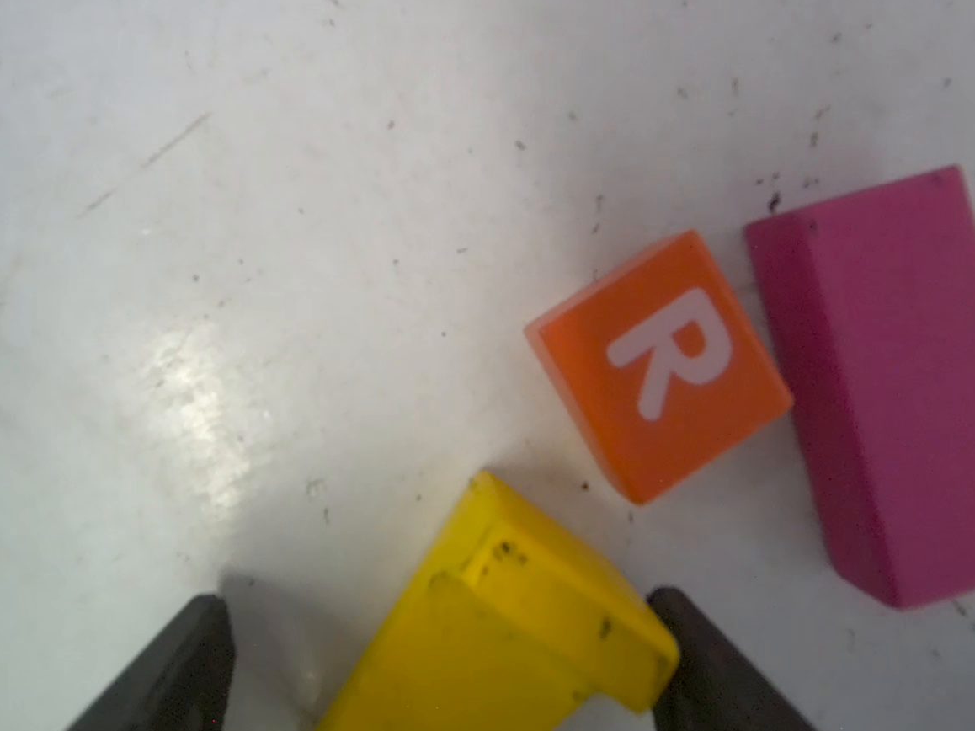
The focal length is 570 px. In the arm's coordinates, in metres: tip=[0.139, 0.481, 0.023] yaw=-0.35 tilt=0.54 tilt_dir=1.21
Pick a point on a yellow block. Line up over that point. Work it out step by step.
Yellow block: pixel (490, 647)
Going straight down, the gripper lands at: (425, 621)
Gap right in the picture ~ 0.009 m
Gap up in the picture ~ 0.003 m
Picture right, in the arm's axes = (cos(yaw), sin(yaw)) = (cos(-0.35), sin(-0.35)) = (0.939, -0.343)
Picture up, in the arm's axes = (-sin(yaw), cos(yaw)) = (0.343, 0.939)
Move = gap right * picture right + gap up * picture up = 0.009 * (0.939, -0.343) + 0.003 * (0.343, 0.939) = (0.009, 0.000) m
Goal = tip + move = (0.139, 0.481) + (0.009, 0.000) = (0.148, 0.481) m
Length of the move = sqrt(0.009**2 + 0.000**2) = 0.009 m
Lined up to begin with (within 0.02 m)? 0.009 < 0.02, so yes
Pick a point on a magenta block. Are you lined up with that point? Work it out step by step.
Magenta block: pixel (900, 383)
Going straight down, the gripper lands at: (425, 621)
Gap right in the picture ~ 0.073 m
Gap up in the picture ~ 0.037 m
Picture right, in the arm's axes = (cos(yaw), sin(yaw)) = (cos(-0.35), sin(-0.35)) = (0.939, -0.343)
Picture up, in the arm's axes = (-sin(yaw), cos(yaw)) = (0.343, 0.939)
Move = gap right * picture right + gap up * picture up = 0.073 * (0.939, -0.343) + 0.037 * (0.343, 0.939) = (0.081, 0.010) m
Goal = tip + move = (0.139, 0.481) + (0.081, 0.010) = (0.220, 0.491) m
Length of the move = sqrt(0.081**2 + 0.010**2) = 0.082 m
Lined up (within 0.02 m)? 0.082 >= 0.02, so no
